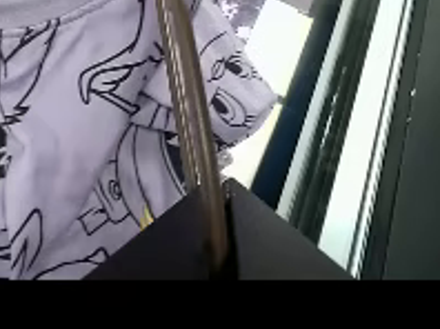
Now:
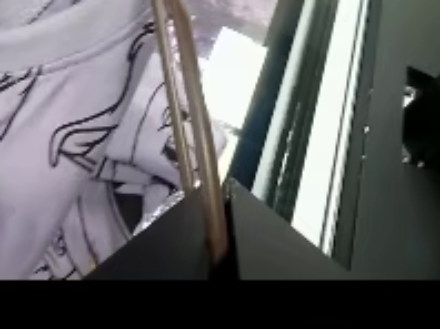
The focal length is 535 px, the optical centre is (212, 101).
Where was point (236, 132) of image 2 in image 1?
[280, 99]
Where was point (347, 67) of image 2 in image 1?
[394, 35]
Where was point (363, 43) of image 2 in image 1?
[412, 9]
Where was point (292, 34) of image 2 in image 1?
[338, 3]
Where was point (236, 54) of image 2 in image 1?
[281, 22]
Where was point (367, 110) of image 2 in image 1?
[414, 74]
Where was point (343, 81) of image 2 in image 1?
[390, 48]
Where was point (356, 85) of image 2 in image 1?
[403, 52]
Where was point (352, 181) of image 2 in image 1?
[396, 145]
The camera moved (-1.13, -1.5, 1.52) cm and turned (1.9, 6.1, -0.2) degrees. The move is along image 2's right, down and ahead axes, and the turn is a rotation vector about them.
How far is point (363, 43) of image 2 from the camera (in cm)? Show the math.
Match in image 1: (412, 9)
Lens distortion: small
Corrected for the turn = (412, 9) rotated by (-1.9, -6.1, 0.2) degrees = (349, 30)
Shift in x = 349 − 363 = -14 px
Pixels from centre = 349 − 212 = 137 px
Depth = (focal length × move right − pixels from centre × move ahead) ÷ shift = (535 × (-1.13) − 137 × 1.52) ÷ (-14) = (-604.55 − 208.24) ÷ (-14) = -812.79 ÷ (-14) = 58.1 cm
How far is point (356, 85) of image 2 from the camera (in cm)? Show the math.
Match in image 1: (403, 52)
Lens distortion: small
Corrected for the turn = (403, 52) rotated by (-1.9, -6.1, 0.2) degrees = (341, 72)
Shift in x = 341 − 356 = -15 px
Pixels from centre = 341 − 212 = 129 px
Depth = (focal length × move right − pixels from centre × move ahead) ÷ shift = (535 × (-1.13) − 129 × 1.52) ÷ (-15) = (-604.55 − 196.08) ÷ (-15) = -800.63 ÷ (-15) = 53.4 cm
